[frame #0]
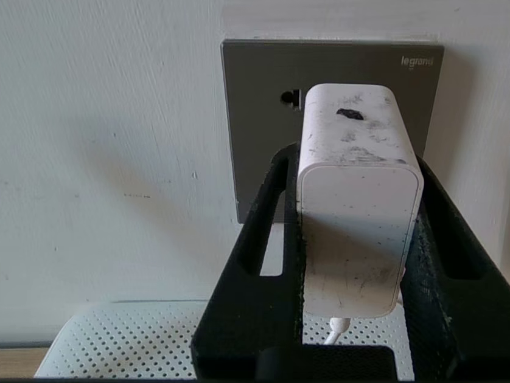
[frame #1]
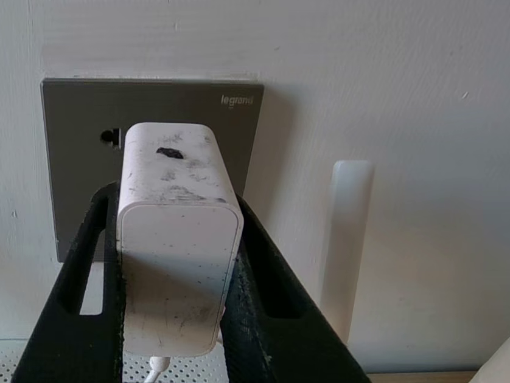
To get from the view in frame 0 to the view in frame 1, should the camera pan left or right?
right
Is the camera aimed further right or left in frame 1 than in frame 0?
right
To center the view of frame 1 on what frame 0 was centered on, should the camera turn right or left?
left
